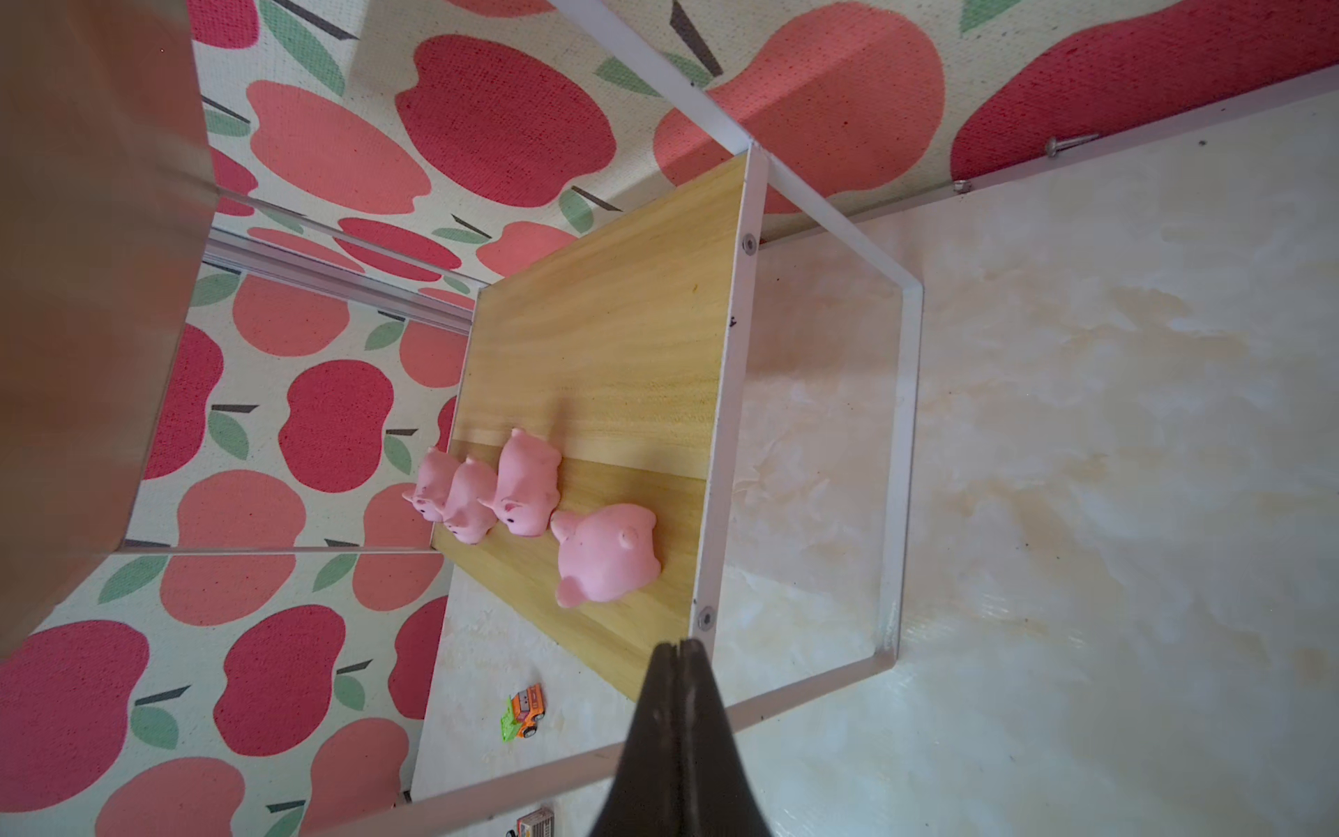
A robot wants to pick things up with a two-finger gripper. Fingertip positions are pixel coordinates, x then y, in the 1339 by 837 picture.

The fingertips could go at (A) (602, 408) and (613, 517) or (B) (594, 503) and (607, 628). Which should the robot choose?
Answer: B

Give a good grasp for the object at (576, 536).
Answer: [[623, 635], [625, 478]]

